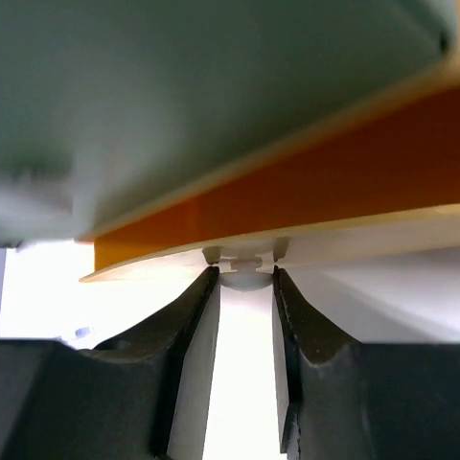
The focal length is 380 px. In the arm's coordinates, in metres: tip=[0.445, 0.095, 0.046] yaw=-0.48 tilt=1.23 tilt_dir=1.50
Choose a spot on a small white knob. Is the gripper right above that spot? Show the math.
Small white knob: pixel (243, 267)
Where the gripper would land: (246, 277)
Offset right in the picture ~ 0.004 m
Offset up in the picture ~ 0.003 m
Picture right, in the arm's axes = (cos(yaw), sin(yaw)) = (cos(-0.48), sin(-0.48)) = (0.887, -0.462)
Picture up, in the arm's axes = (-sin(yaw), cos(yaw)) = (0.462, 0.887)
Move = offset right * picture right + offset up * picture up = 0.004 * (0.887, -0.462) + 0.003 * (0.462, 0.887) = (0.005, 0.001) m
Target = tip + move = (0.445, 0.095) + (0.005, 0.001) = (0.450, 0.096) m
Length of the move = sqrt(0.005**2 + 0.001**2) = 0.005 m
Lined up (within 0.02 m)? 0.005 < 0.02, so yes
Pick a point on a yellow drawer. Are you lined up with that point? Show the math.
Yellow drawer: pixel (357, 235)
Where the gripper would land: (246, 277)
Offset right in the picture ~ 0.063 m
Offset up in the picture ~ 0.008 m
Picture right, in the arm's axes = (cos(yaw), sin(yaw)) = (cos(-0.48), sin(-0.48)) = (0.887, -0.462)
Picture up, in the arm's axes = (-sin(yaw), cos(yaw)) = (0.462, 0.887)
Move = offset right * picture right + offset up * picture up = 0.063 * (0.887, -0.462) + 0.008 * (0.462, 0.887) = (0.060, -0.022) m
Target = tip + move = (0.445, 0.095) + (0.060, -0.022) = (0.505, 0.073) m
Length of the move = sqrt(0.060**2 + (-0.022)**2) = 0.064 m
Lined up (within 0.02 m)? 0.064 >= 0.02, so no
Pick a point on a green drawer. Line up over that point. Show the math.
Green drawer: pixel (195, 86)
Where the gripper would land: (246, 277)
Offset right in the picture ~ 0.070 m (measured in the arm's xy plane; from this camera angle, the point appears left of the landing spot)
Offset up in the picture ~ 0.024 m
Picture right, in the arm's axes = (cos(yaw), sin(yaw)) = (cos(-0.48), sin(-0.48)) = (0.887, -0.462)
Picture up, in the arm's axes = (-sin(yaw), cos(yaw)) = (0.462, 0.887)
Move = offset right * picture right + offset up * picture up = 0.070 * (0.887, -0.462) + 0.024 * (0.462, 0.887) = (0.073, -0.011) m
Target = tip + move = (0.445, 0.095) + (0.073, -0.011) = (0.518, 0.084) m
Length of the move = sqrt(0.073**2 + (-0.011)**2) = 0.074 m
Already lined up (within 0.02 m)? 0.074 >= 0.02, so no
